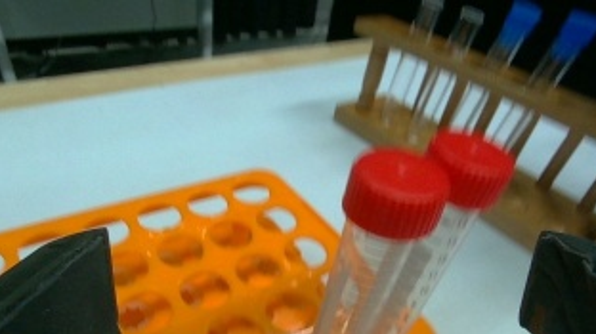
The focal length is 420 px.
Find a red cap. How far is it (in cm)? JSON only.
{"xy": [398, 186], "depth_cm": 8.3}
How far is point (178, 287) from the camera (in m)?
0.150
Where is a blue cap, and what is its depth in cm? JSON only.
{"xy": [581, 27], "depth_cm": 21.9}
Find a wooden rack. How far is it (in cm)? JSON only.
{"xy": [535, 208], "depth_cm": 27.8}
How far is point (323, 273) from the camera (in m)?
0.165
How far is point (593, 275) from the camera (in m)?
0.068
